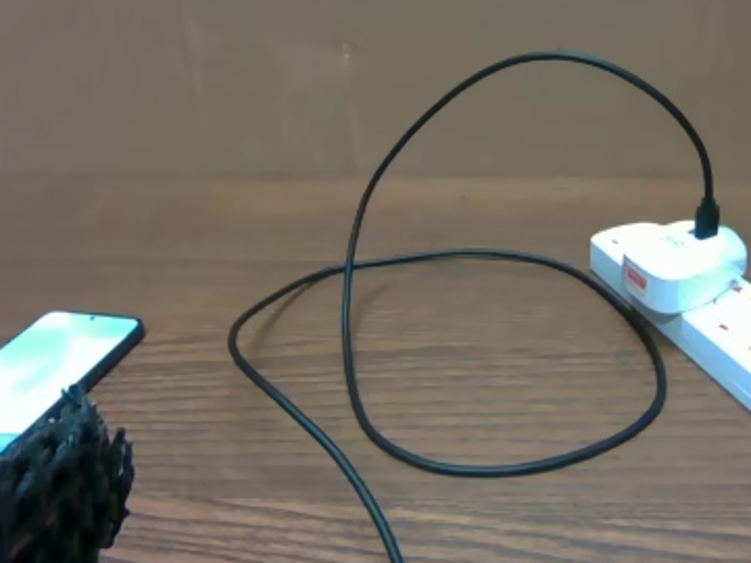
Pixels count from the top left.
Prompt: Distance, please: fingertips to the phone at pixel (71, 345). Reply in plain English.
Response: Approximately 15.7 in.

